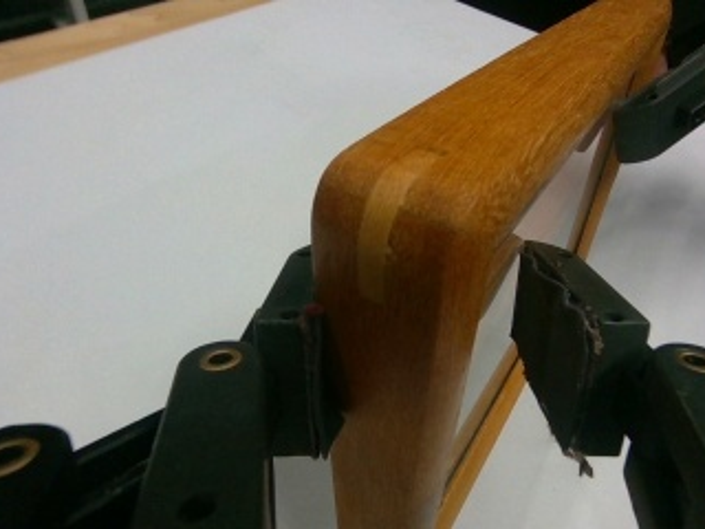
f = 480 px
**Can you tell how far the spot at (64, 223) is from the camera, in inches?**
Its depth is about 9in.

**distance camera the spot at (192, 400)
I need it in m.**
I'd estimate 0.06m.

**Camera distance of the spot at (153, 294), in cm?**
Estimated at 21cm.

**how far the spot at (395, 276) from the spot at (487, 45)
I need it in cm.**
Around 43cm.

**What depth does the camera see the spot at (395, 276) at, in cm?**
It's roughly 6cm from the lens.

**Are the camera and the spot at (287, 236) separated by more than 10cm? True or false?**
True.

